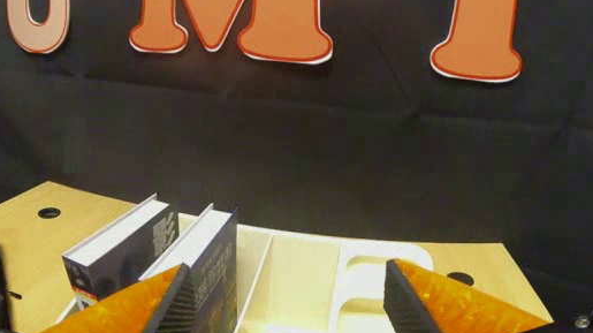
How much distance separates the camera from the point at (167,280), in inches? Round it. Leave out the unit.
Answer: 5
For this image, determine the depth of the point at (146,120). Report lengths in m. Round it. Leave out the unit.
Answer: 0.66
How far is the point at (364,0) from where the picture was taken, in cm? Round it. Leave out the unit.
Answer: 47
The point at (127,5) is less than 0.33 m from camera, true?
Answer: no
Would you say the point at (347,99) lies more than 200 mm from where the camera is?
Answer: yes
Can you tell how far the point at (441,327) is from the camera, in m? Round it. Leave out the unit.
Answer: 0.10
